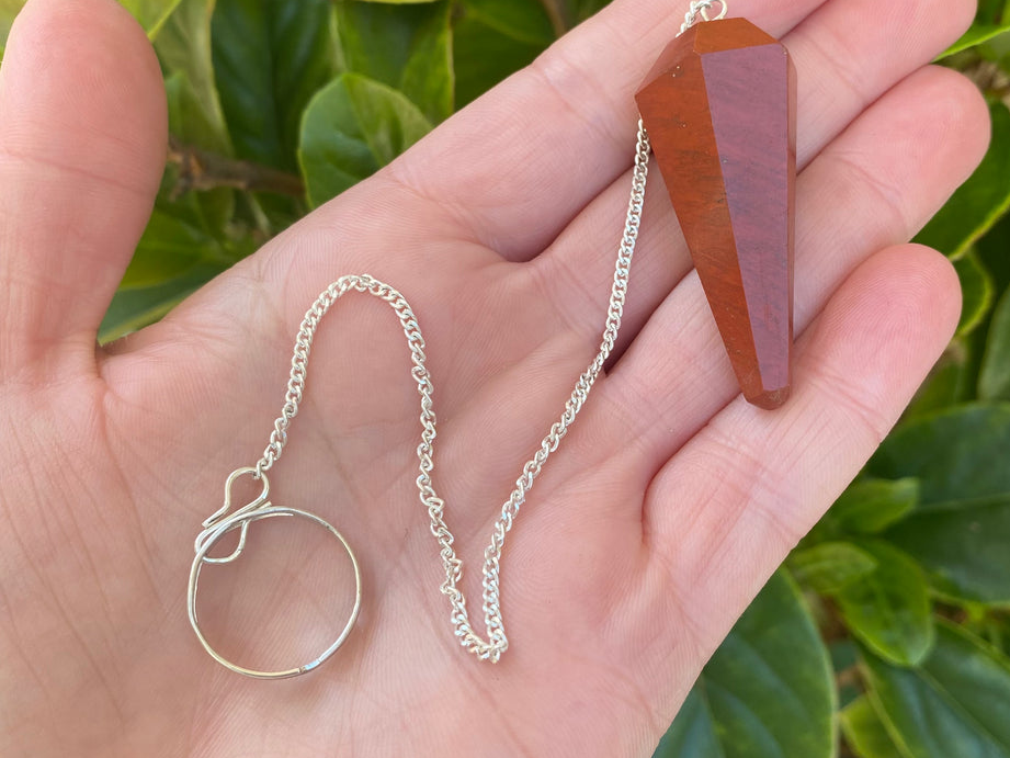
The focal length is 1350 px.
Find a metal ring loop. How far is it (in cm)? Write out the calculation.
Location: (244, 525)
Edge pixels: (226, 518), (316, 667)
Span in the image = √((316 − 226)² + (667 − 518)²) = 174 px
True span ≈ 2.3 cm
Distance from the camera = focal length × true span ÷ span in the image = 1350 × 2.3 ÷ 174 = 17.8 cm
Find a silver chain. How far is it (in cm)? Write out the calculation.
Location: (428, 418)
Edge pixels: (455, 630), (639, 126)
Span in the image = √((639 − 455)² + (630 − 126)²) = 537 px
True span ≈ 7.4 cm
Distance from the camera = focal length × true span ÷ span in the image = 1350 × 7.4 ÷ 537 = 18.6 cm
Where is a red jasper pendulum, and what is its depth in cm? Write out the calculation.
Location: (734, 182)
Edge pixels: (703, 0), (767, 405)
Span in the image = √((767 − 703)² + (405 − 0)²) = 410 px
True span ≈ 5.7 cm
Distance from the camera = focal length × true span ÷ span in the image = 1350 × 5.7 ÷ 410 = 18.8 cm
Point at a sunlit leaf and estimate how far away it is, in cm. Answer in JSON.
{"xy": [985, 735], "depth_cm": 21.2}
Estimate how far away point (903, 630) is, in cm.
20.7
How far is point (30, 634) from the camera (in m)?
0.165
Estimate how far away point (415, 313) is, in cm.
19.1
